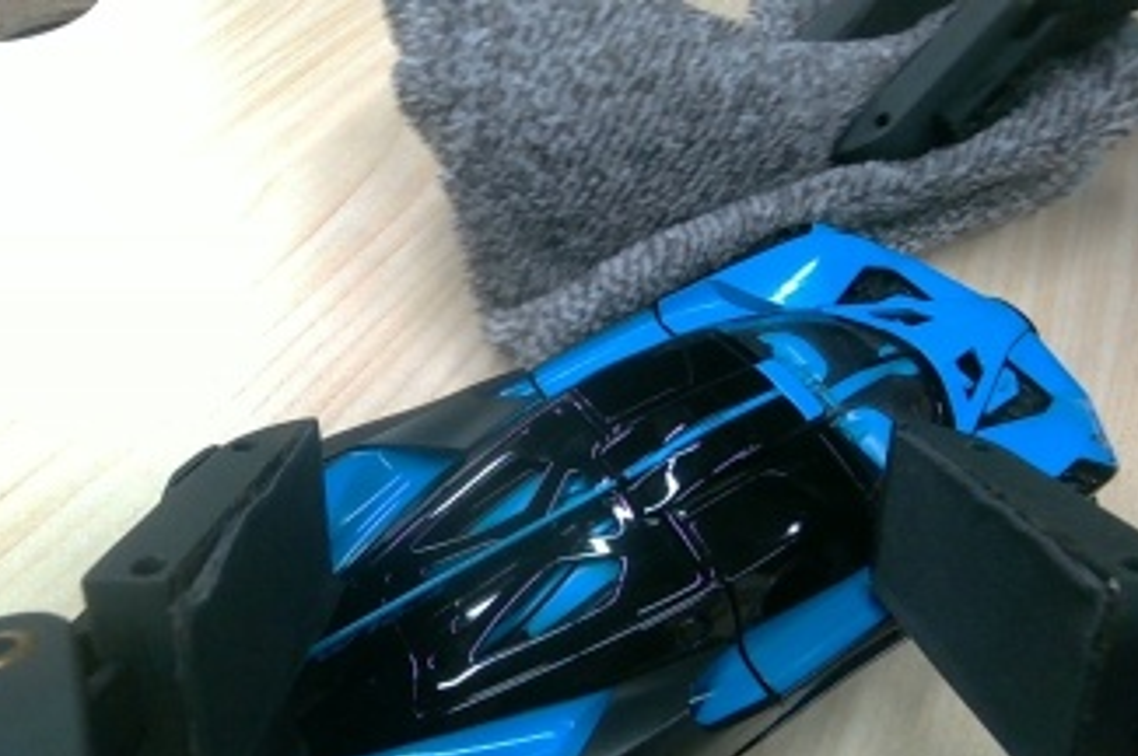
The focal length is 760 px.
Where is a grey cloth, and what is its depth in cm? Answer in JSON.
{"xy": [628, 120], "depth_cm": 13.3}
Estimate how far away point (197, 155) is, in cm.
19.4
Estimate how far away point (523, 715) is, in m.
0.088
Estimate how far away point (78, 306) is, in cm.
16.5
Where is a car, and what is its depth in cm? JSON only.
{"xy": [604, 516], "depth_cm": 9.5}
